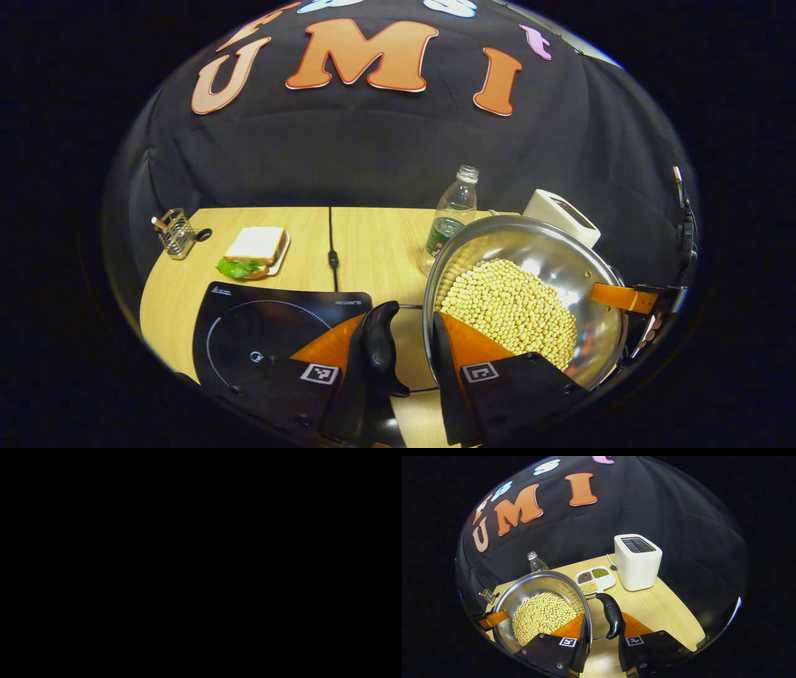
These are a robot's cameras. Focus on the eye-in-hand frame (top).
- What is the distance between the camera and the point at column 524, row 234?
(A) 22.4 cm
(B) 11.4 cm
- A
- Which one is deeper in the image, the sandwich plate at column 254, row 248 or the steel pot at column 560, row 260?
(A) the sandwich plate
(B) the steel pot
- A
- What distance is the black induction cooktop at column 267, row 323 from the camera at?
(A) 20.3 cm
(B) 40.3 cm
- A
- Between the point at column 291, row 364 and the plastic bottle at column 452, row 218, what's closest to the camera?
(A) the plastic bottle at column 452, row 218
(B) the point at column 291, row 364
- B
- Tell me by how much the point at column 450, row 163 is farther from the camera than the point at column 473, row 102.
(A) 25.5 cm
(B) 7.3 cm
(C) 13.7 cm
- C
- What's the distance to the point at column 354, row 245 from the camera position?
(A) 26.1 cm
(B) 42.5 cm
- B
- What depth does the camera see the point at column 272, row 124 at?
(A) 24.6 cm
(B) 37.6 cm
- B
